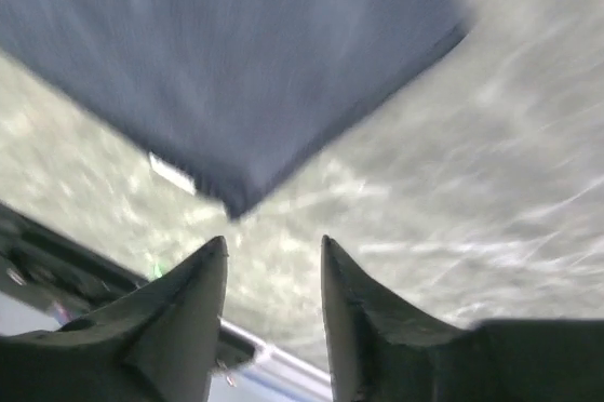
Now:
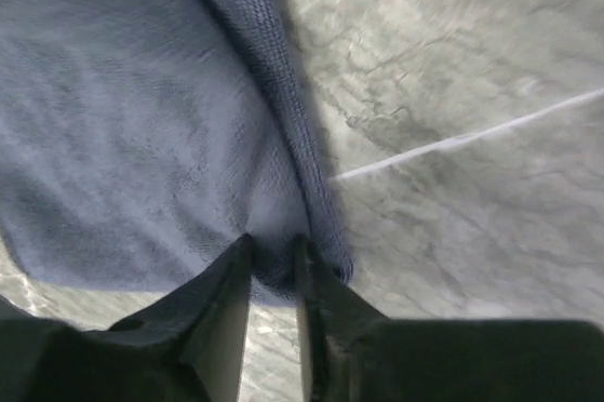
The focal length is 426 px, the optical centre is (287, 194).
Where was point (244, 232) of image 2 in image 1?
moved
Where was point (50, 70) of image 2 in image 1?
out of view
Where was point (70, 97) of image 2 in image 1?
out of view
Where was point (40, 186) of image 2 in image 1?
out of view
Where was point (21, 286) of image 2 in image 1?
out of view
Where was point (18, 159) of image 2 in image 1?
out of view
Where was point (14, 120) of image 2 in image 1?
out of view
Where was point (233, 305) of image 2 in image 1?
on the gripper
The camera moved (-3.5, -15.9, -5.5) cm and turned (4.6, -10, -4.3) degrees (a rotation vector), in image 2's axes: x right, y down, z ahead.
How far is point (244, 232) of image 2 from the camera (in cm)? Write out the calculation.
Same point in image 1: it moved, so can't triangulate
Depth: about 15.2 cm
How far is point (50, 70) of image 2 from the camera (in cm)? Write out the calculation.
Same point in image 1: out of view, so can't triangulate
Depth: about 14.5 cm
